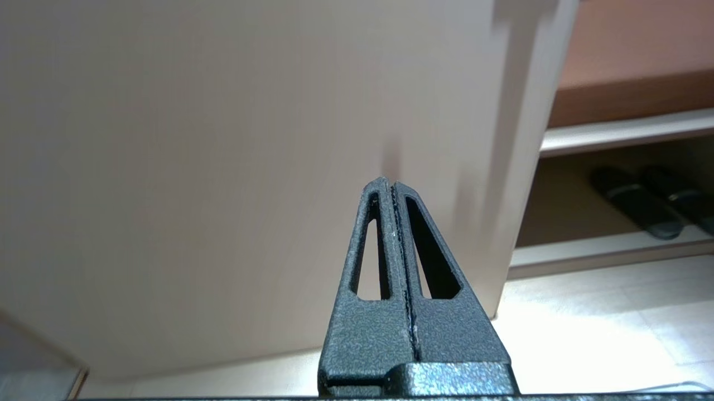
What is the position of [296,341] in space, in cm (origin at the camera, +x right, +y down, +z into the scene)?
(-13.5, 29.6, 80.7)

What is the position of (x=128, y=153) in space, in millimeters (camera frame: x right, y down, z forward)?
(-293, -70, 461)

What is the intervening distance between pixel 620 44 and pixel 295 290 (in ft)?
2.614

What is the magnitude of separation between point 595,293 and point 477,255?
44.1 cm

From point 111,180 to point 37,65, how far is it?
15.5 cm

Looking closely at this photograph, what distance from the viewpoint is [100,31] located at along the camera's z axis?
1.204 feet

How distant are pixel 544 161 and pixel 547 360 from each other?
62.1cm

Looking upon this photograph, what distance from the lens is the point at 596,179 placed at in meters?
1.054

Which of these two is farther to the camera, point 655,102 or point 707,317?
point 707,317

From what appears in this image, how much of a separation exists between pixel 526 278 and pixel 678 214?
1.463ft

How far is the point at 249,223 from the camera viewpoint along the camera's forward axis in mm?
562

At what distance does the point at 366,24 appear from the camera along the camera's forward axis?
39.3 cm

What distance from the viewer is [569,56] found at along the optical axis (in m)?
0.681

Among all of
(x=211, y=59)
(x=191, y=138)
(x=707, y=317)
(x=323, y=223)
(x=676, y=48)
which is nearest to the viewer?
(x=211, y=59)

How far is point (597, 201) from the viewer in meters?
1.018

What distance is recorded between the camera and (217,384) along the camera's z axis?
2.679 feet

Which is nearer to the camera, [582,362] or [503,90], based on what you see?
[503,90]

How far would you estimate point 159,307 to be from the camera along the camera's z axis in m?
0.673

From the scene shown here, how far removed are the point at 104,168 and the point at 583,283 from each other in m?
1.040

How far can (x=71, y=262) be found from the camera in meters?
0.570

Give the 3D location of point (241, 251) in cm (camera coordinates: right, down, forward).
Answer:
(-19.1, 7.1, 60.0)

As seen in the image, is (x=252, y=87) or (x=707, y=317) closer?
(x=252, y=87)

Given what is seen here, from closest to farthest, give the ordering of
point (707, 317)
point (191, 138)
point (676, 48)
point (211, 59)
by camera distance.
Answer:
point (211, 59)
point (191, 138)
point (676, 48)
point (707, 317)
